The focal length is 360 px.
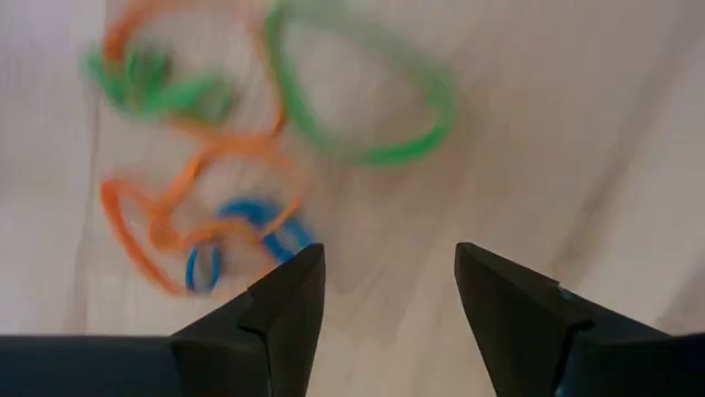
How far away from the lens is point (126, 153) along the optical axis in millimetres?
143

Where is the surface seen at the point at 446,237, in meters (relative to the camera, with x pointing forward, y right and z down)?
(0.138, 0.035, 0.014)

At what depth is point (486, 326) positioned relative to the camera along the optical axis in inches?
3.37

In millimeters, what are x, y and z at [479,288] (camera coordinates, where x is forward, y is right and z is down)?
(88, 31, 21)

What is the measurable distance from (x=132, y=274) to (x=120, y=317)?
0.086 feet

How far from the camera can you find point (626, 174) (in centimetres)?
12.4

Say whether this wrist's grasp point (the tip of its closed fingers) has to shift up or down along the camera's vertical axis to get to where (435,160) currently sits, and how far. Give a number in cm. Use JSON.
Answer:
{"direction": "up", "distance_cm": 3.4}

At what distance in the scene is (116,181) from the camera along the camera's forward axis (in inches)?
5.75

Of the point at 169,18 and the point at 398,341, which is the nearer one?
the point at 169,18

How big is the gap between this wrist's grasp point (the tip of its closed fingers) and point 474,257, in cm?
2.8

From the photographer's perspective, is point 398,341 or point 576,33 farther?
point 398,341

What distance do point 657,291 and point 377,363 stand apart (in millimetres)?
115

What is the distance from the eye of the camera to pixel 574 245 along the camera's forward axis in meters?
0.134

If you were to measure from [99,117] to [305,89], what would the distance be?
0.084 metres

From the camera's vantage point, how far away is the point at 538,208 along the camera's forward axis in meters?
0.131

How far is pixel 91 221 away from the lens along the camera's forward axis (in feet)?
0.504

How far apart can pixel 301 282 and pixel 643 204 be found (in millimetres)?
126

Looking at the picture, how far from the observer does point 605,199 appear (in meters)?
0.128

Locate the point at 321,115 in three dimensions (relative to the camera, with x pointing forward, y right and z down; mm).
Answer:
(130, -12, -31)

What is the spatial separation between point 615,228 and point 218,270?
158 millimetres

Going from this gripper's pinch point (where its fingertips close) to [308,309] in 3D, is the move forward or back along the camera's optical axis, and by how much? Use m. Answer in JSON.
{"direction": "back", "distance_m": 0.020}

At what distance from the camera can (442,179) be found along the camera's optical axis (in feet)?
0.433

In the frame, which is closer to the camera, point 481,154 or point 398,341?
point 481,154

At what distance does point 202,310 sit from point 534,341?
0.142 m

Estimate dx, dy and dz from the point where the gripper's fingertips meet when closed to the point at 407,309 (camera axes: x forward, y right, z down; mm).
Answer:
(40, 12, 26)
